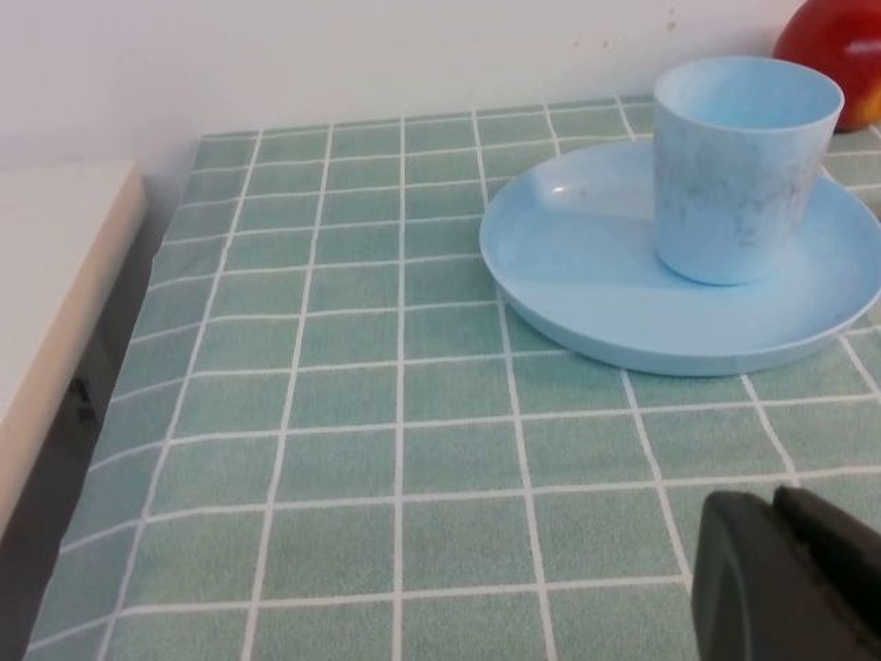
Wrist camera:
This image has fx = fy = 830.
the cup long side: 8.8 centimeters.
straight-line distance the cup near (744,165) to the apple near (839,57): 14.4 centimeters.
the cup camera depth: 29.8 centimeters.
